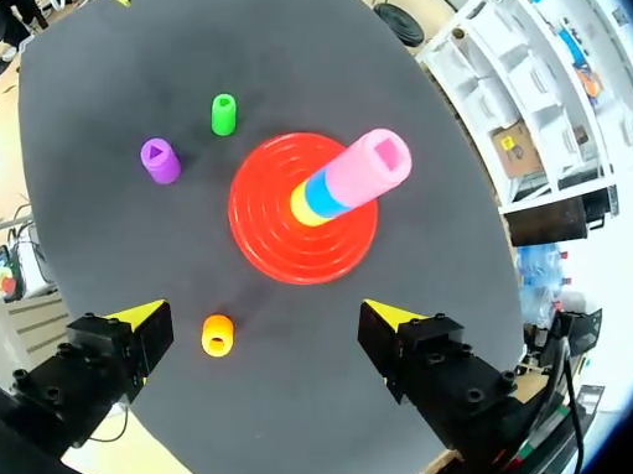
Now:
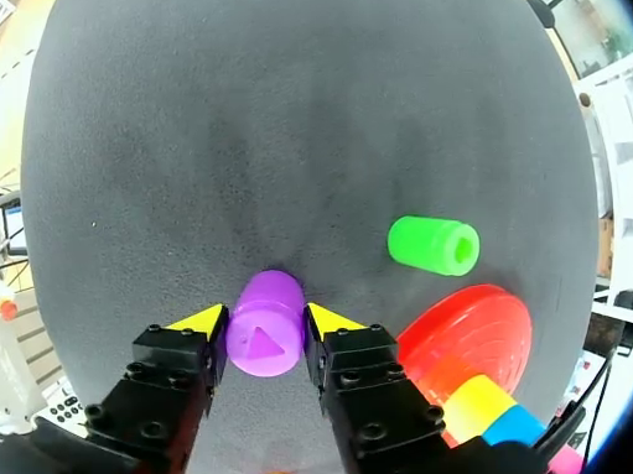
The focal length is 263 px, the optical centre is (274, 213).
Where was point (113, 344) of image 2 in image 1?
[91, 230]
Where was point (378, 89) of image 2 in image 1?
[198, 73]
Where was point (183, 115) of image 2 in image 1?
[117, 108]
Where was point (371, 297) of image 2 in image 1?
[212, 154]
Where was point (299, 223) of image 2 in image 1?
[170, 133]
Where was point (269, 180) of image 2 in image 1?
[155, 121]
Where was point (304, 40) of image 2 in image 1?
[163, 64]
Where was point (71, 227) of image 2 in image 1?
[66, 175]
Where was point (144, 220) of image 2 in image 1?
[105, 154]
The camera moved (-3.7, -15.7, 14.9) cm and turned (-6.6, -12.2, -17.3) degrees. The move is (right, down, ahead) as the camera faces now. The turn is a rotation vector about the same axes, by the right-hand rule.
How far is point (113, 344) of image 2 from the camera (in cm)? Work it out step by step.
In image 1: (91, 230)
Lens distortion: too large to triangulate
Depth by eye ≈ 13.9 cm
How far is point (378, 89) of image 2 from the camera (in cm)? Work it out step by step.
In image 1: (198, 73)
Lens distortion: too large to triangulate
Depth by eye ≈ 13.8 cm
